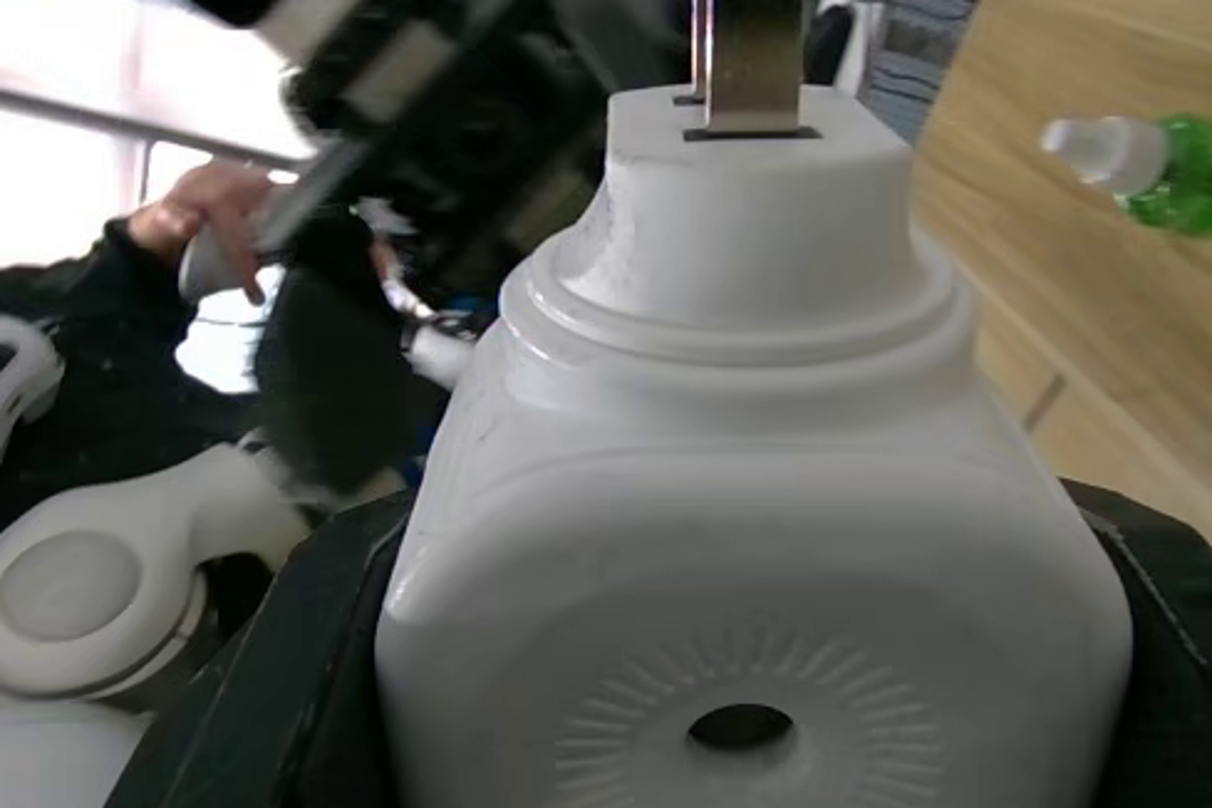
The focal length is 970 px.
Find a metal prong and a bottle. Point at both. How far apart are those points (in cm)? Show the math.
Metal prong: pixel (747, 21), depth ≈ 7.1 cm
Bottle: pixel (1183, 172), depth ≈ 38.6 cm
Offset across the image ≈ 22.3 cm
Depth offset = 38.6 - 7.1 = 31.5 cm
Distance = sqrt(offset across the image^2 + depth offset^2) = sqrt(22.3^2 + 31.5^2) = 38.6 cm
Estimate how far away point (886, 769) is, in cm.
7.4
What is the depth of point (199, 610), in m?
0.289
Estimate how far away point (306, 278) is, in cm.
17.1
